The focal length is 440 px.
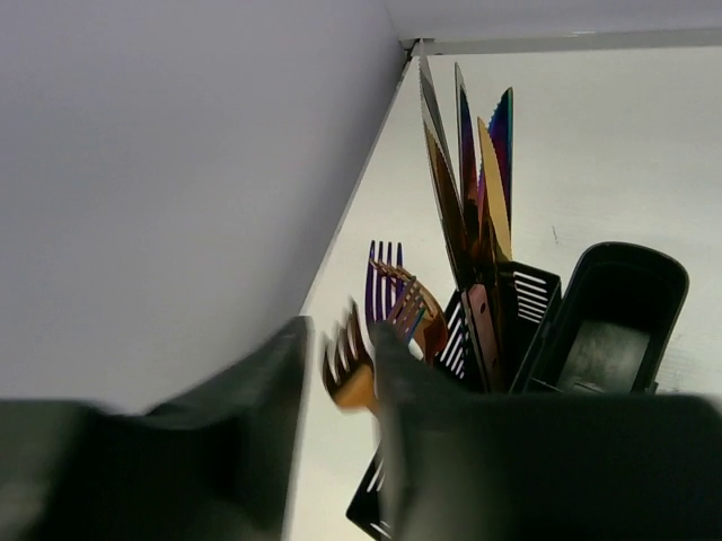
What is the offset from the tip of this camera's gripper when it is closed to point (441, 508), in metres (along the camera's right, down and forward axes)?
(0.015, 0.008, -0.103)

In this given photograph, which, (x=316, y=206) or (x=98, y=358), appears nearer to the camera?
(x=98, y=358)

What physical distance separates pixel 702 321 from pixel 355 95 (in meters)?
0.376

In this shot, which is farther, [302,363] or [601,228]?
[601,228]

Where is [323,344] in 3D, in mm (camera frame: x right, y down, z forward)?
(-30, 60, 395)

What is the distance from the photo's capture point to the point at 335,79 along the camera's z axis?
0.448 m

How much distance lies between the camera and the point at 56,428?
0.107ft

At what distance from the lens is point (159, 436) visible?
1.69 inches

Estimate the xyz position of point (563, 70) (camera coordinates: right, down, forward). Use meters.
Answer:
(0.192, -0.192, 0.404)

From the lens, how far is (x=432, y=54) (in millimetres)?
485

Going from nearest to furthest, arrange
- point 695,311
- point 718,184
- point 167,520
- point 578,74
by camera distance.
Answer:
point 167,520 < point 695,311 < point 718,184 < point 578,74

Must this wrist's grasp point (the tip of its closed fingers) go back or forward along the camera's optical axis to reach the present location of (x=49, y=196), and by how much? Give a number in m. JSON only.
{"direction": "forward", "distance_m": 0.105}

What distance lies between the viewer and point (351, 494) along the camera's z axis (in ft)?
1.092

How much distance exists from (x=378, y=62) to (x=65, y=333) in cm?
41.5

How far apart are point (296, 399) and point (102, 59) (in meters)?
0.258

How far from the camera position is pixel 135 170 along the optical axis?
0.295 metres

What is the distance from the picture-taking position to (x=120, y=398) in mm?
321

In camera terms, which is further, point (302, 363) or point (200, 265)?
point (200, 265)

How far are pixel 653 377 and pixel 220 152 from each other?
322mm

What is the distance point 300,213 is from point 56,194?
22.4 centimetres

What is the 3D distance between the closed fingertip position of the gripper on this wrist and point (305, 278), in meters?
0.314

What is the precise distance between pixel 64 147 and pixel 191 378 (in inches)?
7.99

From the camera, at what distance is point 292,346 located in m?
0.114

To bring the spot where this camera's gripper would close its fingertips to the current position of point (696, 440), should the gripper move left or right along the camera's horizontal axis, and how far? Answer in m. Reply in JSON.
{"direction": "right", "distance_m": 0.030}

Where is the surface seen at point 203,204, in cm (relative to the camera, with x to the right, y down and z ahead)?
(-12.1, -5.7, 34.7)

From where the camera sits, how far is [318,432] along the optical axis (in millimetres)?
363

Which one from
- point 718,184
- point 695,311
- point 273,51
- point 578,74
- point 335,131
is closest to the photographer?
point 695,311
